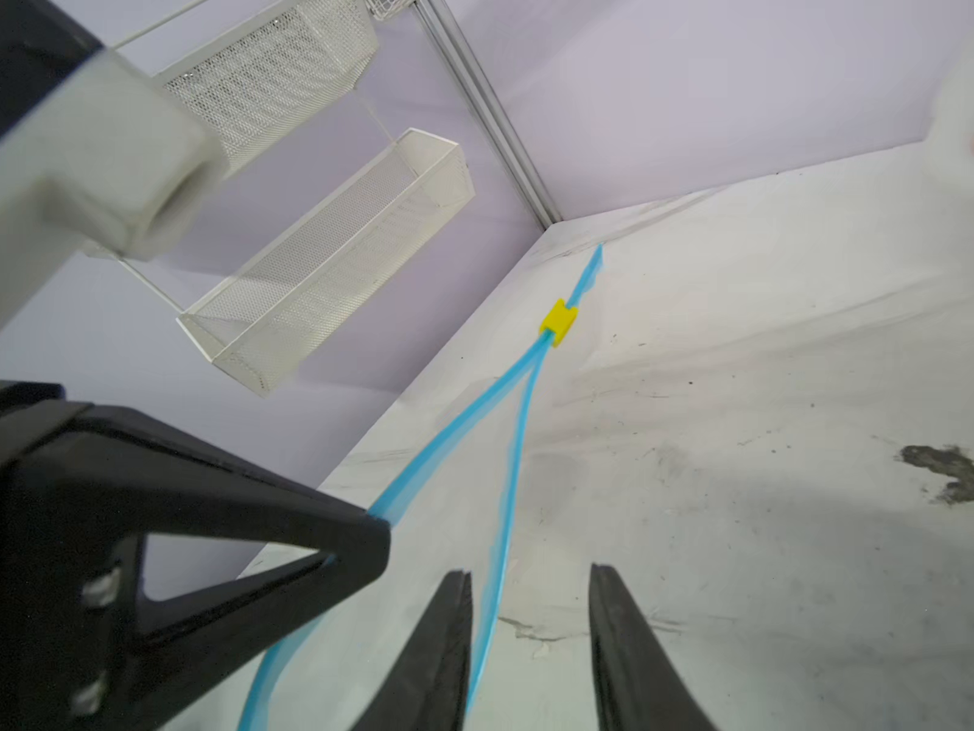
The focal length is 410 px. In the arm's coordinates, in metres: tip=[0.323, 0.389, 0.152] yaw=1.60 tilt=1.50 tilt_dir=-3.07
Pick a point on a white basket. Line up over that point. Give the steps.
White basket: pixel (259, 323)
Spot straight below the gripper: below the picture
Offset right in the picture: about -0.242 m
Offset up in the picture: about 0.277 m
Picture right, in the arm's axes = (cos(yaw), sin(yaw)) = (cos(1.60), sin(1.60)) = (-0.029, 1.000)
Picture up, in the arm's axes = (-sin(yaw), cos(yaw)) = (-1.000, -0.029)
Move = offset right * picture right + offset up * picture up = -0.242 * (-0.029, 1.000) + 0.277 * (-1.000, -0.029) = (-0.270, -0.250) m
New position = tip + move = (0.323, 0.389) + (-0.270, -0.250) = (0.053, 0.139) m
Distance to move = sqrt((-0.270)^2 + (-0.250)^2) = 0.368 m
Lined up before the move (within 0.02 m)? 0.368 >= 0.02, so no
